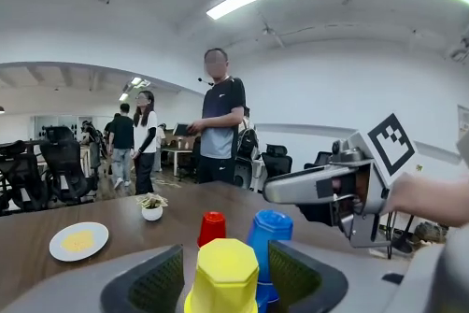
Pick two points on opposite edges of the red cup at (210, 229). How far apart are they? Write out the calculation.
Actual size ≈ 5.6 cm
Edge pixels: (200, 229), (225, 229)
Size in pixels = 225 − 200 = 25 px
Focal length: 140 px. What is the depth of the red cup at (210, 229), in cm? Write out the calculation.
Depth = focal length × actual size ÷ size in pixels = 140 × 5.6 ÷ 25 = 31.4 cm
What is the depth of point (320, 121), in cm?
197.2
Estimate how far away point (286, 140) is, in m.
2.428
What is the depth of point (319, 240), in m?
0.342
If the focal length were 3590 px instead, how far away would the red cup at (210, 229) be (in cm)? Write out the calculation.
Depth = focal length × actual size ÷ size in pixels = 3590 × 5.6 ÷ 25 = 804.2 cm
